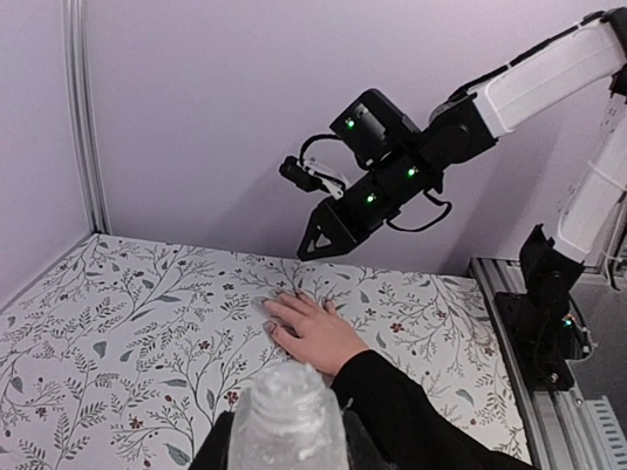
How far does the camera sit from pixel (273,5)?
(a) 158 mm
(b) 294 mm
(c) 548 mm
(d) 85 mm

(c)

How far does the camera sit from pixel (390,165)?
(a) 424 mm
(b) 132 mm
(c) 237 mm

(a)

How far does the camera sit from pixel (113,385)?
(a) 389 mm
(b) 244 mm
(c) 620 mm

(a)

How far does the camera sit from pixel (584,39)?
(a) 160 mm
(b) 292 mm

(b)

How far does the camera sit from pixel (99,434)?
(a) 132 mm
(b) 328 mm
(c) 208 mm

(b)

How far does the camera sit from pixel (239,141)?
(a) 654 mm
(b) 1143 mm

(a)

